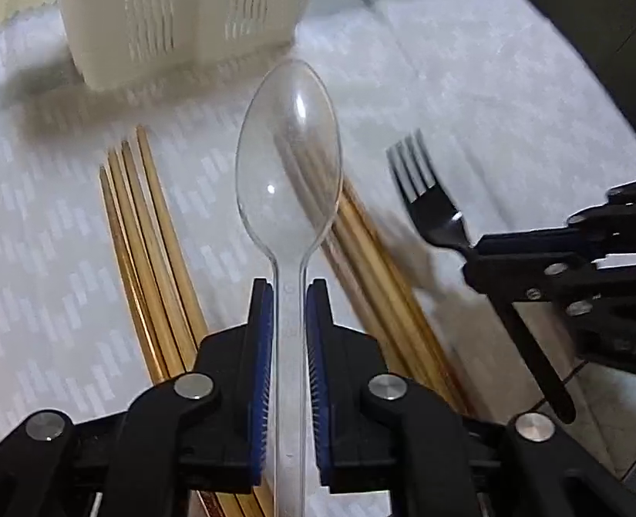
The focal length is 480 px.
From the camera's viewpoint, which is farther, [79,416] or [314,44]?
[314,44]

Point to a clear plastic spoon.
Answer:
(288, 158)

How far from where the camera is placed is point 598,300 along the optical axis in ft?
0.483

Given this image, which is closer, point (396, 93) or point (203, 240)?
point (203, 240)

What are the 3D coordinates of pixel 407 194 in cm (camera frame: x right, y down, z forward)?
(4.5, -3.1, 23.2)

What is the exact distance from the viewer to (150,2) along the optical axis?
18.7cm

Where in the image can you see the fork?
[419,187]

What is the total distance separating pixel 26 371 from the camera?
0.586ft

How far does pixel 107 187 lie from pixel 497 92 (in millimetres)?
254

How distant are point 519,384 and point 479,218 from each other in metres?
0.095

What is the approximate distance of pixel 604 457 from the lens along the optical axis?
8.92 inches

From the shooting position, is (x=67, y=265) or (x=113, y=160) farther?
(x=113, y=160)

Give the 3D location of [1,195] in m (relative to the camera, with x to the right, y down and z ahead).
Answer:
(-0.158, -0.026, 0.199)

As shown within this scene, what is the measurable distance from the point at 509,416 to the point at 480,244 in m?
0.096

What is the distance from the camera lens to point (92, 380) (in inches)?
7.32

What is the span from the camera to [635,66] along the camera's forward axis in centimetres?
64.3

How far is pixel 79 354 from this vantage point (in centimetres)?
18.8

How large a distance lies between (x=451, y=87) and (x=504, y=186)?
0.243 feet

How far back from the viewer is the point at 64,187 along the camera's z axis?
8.21 inches
